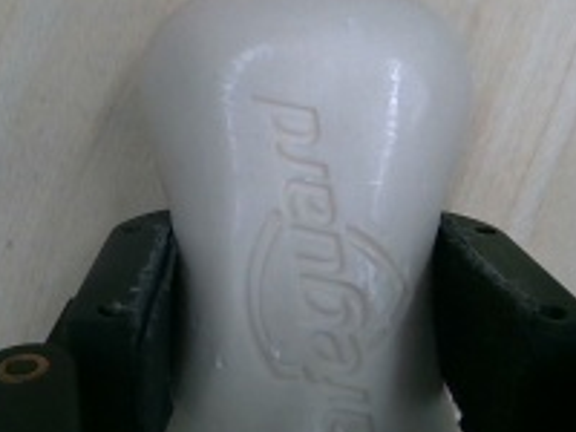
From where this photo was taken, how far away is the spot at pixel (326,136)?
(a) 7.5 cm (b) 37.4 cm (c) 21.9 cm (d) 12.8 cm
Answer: (a)
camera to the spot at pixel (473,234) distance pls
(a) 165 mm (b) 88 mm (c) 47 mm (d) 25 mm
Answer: (b)
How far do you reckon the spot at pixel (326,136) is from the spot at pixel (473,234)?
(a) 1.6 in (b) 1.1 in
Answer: (b)
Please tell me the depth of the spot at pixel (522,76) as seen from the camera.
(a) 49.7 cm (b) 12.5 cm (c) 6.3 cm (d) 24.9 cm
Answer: (b)
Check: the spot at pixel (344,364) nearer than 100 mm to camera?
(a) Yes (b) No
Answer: (a)
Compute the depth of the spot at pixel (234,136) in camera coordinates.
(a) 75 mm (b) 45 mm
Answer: (a)
